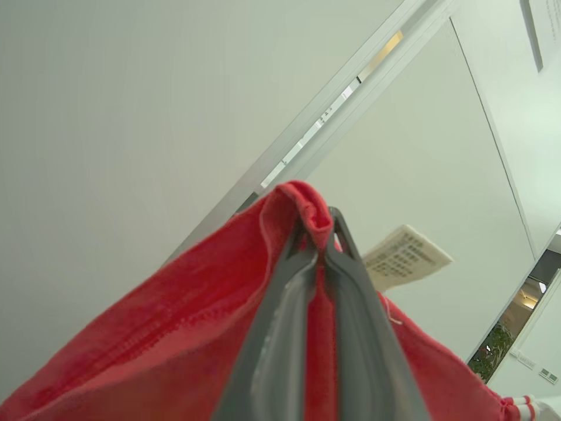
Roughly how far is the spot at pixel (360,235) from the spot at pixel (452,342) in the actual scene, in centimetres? I'd say 57.0 centimetres.
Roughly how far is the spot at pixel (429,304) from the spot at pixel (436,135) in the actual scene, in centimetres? I'd say 44.3 centimetres.
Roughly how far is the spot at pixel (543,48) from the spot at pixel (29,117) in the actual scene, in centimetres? I'd say 107.0 centimetres.
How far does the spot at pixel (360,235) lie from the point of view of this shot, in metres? The camera is 0.578 metres from the spot at pixel (360,235).
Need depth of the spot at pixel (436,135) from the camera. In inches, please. About 23.1 inches from the camera.
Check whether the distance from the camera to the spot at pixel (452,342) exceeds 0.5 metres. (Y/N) Y
